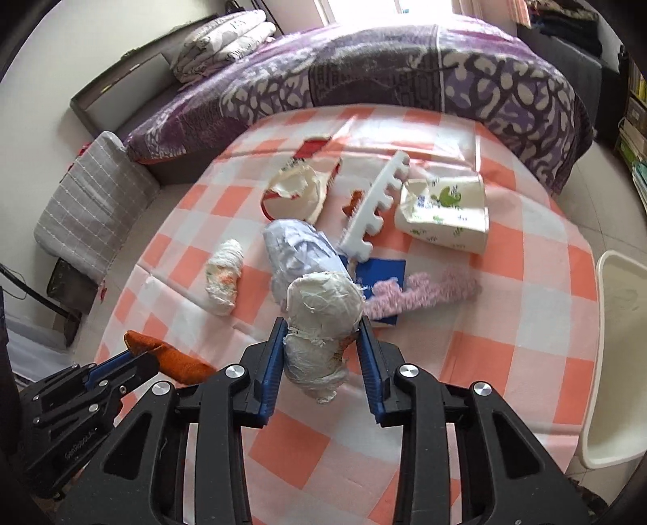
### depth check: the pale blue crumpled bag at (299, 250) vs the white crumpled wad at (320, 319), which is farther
The pale blue crumpled bag.

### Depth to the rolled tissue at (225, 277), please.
234 mm.

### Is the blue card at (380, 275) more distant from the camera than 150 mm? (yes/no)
Yes.

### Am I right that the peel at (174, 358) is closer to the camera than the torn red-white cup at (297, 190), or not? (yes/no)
Yes.

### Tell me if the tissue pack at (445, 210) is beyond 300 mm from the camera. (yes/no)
No.

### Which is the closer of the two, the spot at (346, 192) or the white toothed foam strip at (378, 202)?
The white toothed foam strip at (378, 202).

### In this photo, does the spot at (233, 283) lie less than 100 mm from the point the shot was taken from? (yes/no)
No.

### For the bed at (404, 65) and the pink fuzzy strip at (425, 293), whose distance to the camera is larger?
The bed.

